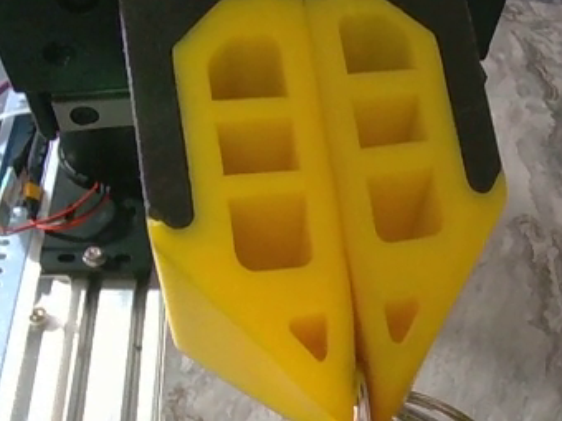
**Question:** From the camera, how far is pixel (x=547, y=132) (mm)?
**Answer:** 566

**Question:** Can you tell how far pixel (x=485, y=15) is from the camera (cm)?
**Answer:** 14.2

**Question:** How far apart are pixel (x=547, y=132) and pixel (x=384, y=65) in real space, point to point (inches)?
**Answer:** 20.4

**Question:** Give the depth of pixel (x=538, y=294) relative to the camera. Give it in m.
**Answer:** 0.458

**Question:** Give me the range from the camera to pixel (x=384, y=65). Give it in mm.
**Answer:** 102

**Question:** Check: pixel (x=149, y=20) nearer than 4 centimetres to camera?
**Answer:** no

